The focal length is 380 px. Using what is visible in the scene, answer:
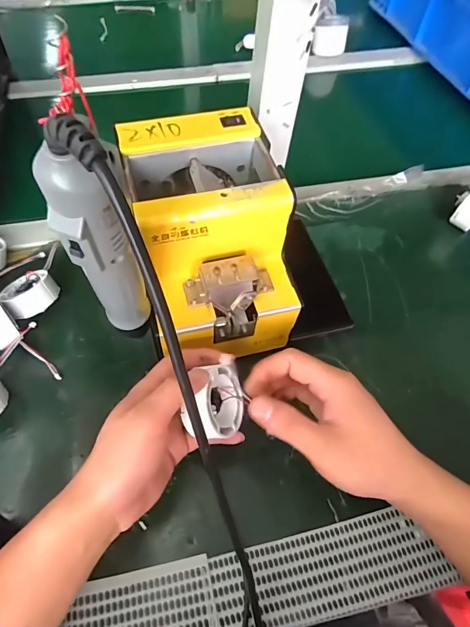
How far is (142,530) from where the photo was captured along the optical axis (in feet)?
0.949

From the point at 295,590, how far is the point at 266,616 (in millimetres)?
27

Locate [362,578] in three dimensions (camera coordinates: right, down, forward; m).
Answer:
(0.094, 0.196, 0.280)

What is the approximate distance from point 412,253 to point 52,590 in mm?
478

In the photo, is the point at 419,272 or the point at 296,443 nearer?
the point at 296,443

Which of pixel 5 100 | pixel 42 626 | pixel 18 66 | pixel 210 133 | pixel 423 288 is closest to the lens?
pixel 42 626

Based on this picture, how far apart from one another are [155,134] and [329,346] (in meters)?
0.258

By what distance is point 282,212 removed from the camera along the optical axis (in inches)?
12.01

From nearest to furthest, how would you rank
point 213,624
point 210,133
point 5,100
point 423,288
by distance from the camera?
point 213,624 < point 210,133 < point 423,288 < point 5,100

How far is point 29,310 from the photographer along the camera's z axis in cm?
37.4

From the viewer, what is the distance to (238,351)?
0.355 meters

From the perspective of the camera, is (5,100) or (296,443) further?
(5,100)

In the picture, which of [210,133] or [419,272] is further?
[419,272]

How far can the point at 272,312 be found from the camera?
1.065ft

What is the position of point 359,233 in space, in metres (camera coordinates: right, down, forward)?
(0.152, -0.098, 0.484)

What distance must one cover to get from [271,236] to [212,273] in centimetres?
6.0

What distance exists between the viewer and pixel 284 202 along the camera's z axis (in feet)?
0.983

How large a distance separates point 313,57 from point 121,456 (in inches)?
31.16

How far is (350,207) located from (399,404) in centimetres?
25.5

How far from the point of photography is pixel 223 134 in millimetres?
338

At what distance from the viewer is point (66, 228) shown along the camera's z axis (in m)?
0.166

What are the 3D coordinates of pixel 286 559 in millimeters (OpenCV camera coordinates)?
(40, 191, 292)

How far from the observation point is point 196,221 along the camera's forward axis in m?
0.285
